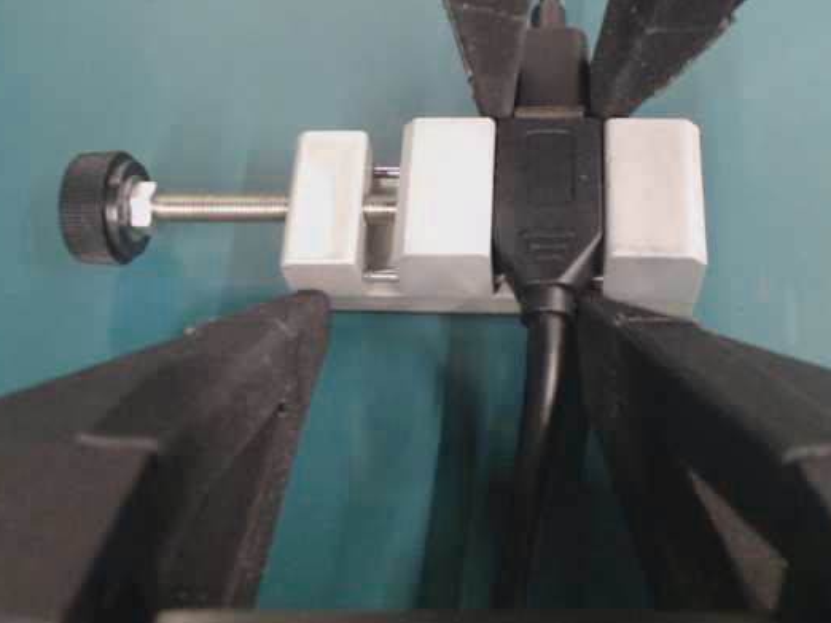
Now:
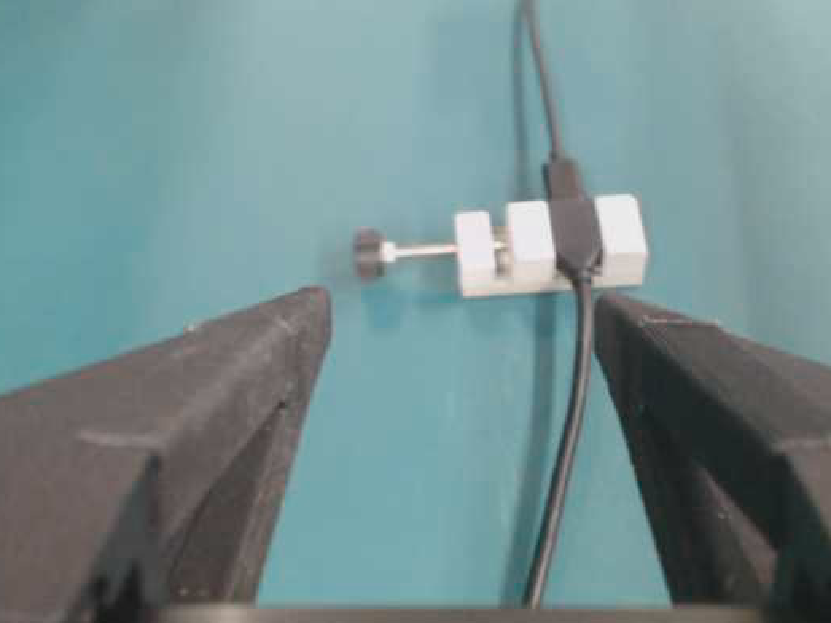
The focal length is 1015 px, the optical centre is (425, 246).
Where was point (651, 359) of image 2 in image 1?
on the gripper
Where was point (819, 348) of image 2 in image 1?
out of view
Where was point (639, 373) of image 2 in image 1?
on the gripper
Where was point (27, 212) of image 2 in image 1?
out of view
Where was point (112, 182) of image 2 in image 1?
out of view
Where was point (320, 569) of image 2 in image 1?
out of view
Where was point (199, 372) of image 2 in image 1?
on the gripper
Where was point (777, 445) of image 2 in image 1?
on the gripper
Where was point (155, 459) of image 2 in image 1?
on the gripper
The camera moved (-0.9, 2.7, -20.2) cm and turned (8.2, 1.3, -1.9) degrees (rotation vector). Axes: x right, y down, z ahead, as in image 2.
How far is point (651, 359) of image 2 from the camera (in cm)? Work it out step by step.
Same point in image 1: it moves with the camera, so can't triangulate
Estimated depth ≈ 11.9 cm
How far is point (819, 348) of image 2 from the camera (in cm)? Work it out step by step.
Same point in image 1: out of view, so can't triangulate
Estimated depth ≈ 33.6 cm
